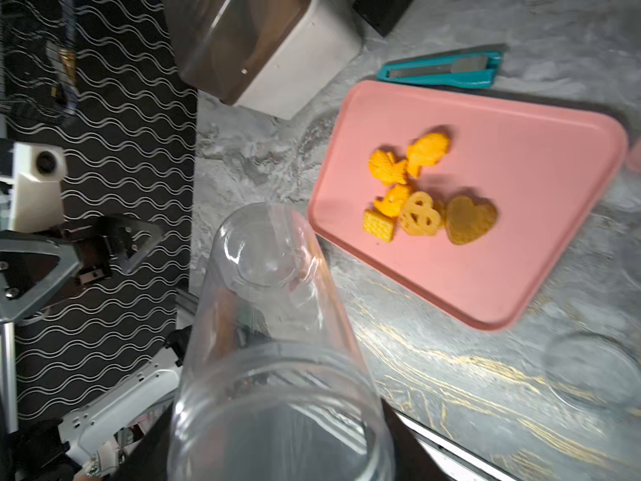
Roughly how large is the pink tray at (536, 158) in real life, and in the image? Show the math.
True size ~ 31.8 cm
Edges: (343, 101), (570, 240)
Size in pixels = sqrt((570 - 343)**2 + (240 - 101)**2) = 266 px
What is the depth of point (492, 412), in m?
0.328
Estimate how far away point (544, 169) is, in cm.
28.9
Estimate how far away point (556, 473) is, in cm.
29.1
